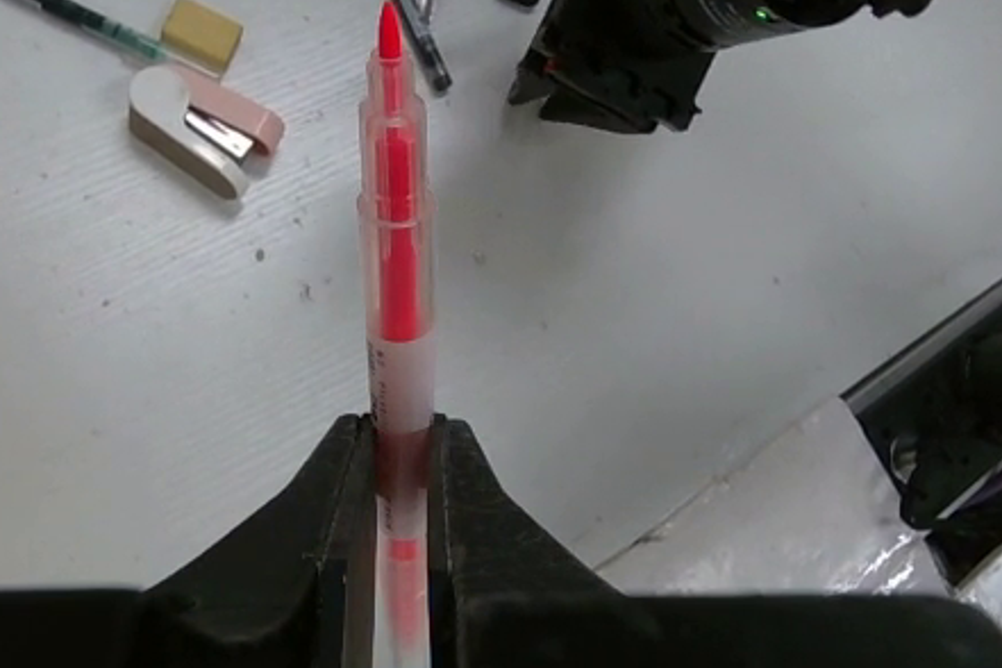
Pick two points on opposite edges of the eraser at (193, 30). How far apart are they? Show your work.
Actual span ≈ 3.3 cm
Opposite edges: (169, 17), (235, 53)
Span in pixels = √((235 - 169)² + (53 - 17)²) = 75 px
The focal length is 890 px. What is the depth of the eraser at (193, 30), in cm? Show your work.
Depth = focal length · actual span / span in pixels = 890 · 3.3 / 75 = 39.2 cm
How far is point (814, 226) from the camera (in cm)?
51.7
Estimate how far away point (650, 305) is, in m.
0.469
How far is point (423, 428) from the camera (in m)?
0.135
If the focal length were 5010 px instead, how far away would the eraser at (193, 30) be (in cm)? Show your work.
Depth = focal length · actual span / span in pixels = 5010 · 3.3 / 75 = 220.4 cm
